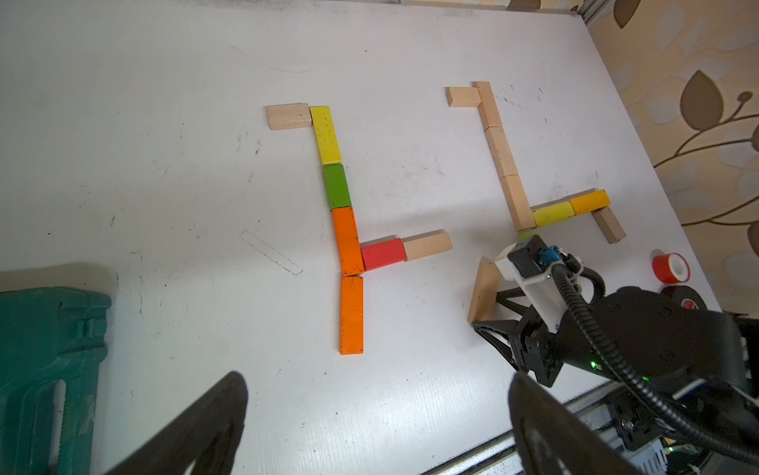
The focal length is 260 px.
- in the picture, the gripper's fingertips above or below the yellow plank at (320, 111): Below.
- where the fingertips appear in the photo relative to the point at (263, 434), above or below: Above.
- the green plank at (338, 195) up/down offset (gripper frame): Down 3.0 centimeters.
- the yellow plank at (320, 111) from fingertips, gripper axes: Left 8.6 centimeters, then up 6.6 centimeters, then forward 37.1 centimeters.
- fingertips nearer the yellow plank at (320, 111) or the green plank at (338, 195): The green plank.
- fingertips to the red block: 26.6 centimeters.
